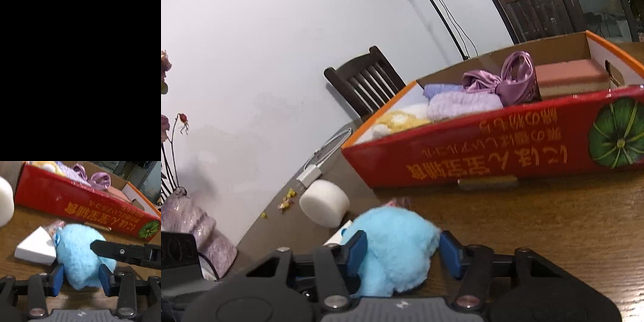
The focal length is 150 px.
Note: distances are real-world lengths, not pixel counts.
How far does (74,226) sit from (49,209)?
0.247 feet

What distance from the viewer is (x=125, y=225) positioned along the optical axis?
29.4 centimetres

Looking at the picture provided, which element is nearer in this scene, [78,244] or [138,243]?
[78,244]

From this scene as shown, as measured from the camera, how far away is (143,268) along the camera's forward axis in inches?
10.08

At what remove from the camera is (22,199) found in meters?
0.214

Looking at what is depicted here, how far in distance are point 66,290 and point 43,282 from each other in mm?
64

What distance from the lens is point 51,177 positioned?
19.8cm

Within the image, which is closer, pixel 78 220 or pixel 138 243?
pixel 78 220

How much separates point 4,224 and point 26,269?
6.2cm

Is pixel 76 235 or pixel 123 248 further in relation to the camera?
pixel 76 235

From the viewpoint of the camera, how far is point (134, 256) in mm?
140

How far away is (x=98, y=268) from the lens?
15.7 centimetres

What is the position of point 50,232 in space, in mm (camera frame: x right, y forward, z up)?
(-37, 190, 12)

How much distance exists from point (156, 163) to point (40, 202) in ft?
8.260

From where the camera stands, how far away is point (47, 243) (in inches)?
6.39

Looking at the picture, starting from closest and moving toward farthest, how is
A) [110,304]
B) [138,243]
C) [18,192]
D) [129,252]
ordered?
1. [129,252]
2. [110,304]
3. [18,192]
4. [138,243]

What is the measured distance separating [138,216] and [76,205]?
0.126 meters

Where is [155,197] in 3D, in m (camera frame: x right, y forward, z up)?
(1.416, 2.538, 0.811)

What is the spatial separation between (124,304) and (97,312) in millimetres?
15

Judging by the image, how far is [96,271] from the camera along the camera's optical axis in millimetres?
155

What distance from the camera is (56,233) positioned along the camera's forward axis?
0.169m

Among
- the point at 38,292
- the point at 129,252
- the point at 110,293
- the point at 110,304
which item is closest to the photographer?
the point at 38,292

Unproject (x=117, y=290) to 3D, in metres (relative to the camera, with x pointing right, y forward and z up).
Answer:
(0.025, 0.099, -0.034)
